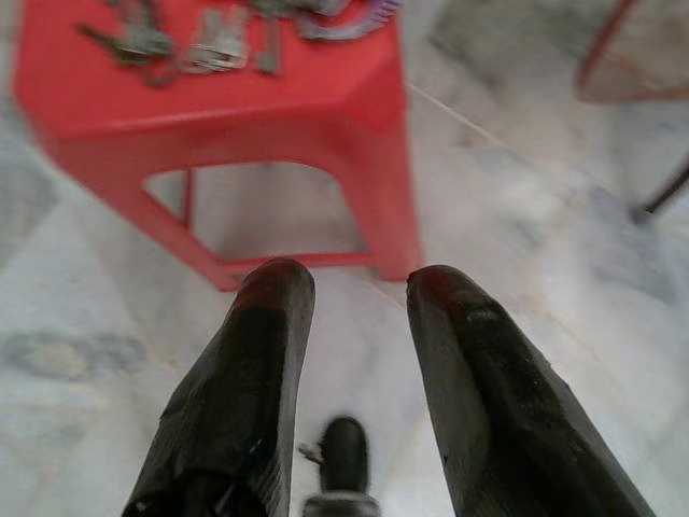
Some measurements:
pixel [409, 234] vs pixel [360, 322] farther:
pixel [360, 322]
pixel [320, 35] vs pixel [444, 115] farther:
pixel [444, 115]
pixel [636, 374] vs pixel [440, 274] farther:
pixel [636, 374]
pixel [170, 237] observed depth:
47.7 centimetres
